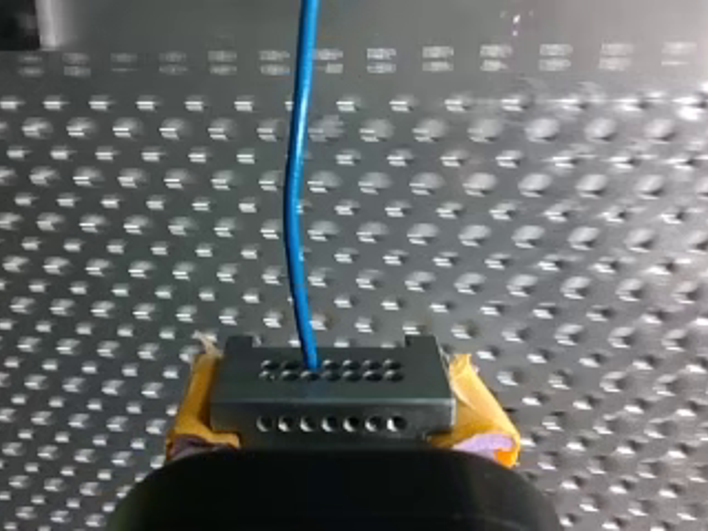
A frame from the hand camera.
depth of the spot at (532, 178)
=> 25.2cm.
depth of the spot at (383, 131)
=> 25.4cm.
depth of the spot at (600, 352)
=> 27.2cm.
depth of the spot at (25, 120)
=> 27.0cm.
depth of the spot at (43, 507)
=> 33.9cm.
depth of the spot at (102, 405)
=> 31.4cm.
